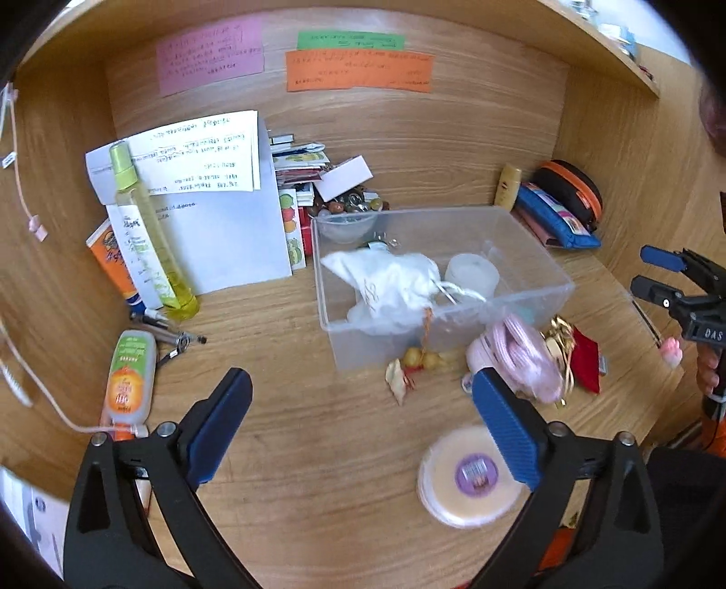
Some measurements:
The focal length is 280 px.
Q: Estimate the distance between the camera and pixel (216, 309). Give it in inches. Return JSON.
A: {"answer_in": 12.1}
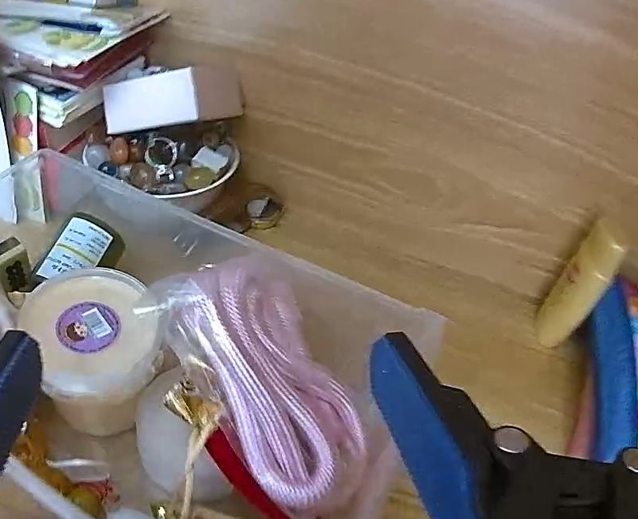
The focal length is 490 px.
Q: Estimate the distance between the camera and pixel (583, 338). Give it in inches. Return JSON.
A: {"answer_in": 14.3}
